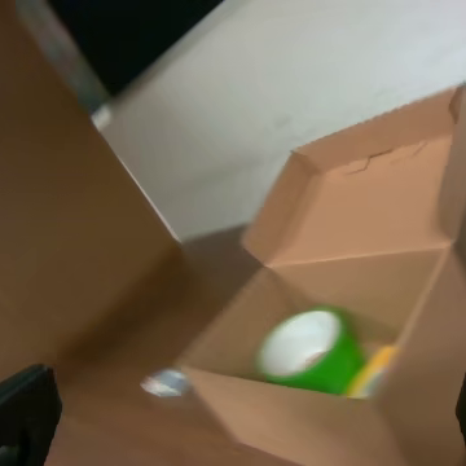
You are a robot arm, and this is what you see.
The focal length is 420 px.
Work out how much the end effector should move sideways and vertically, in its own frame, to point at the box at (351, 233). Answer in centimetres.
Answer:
8.1 cm to the right; 8.9 cm down
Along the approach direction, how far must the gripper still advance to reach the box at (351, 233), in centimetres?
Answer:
~27.5 cm
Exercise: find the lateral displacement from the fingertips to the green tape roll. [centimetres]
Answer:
2.9 cm to the right
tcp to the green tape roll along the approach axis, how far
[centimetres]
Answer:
~24.9 cm
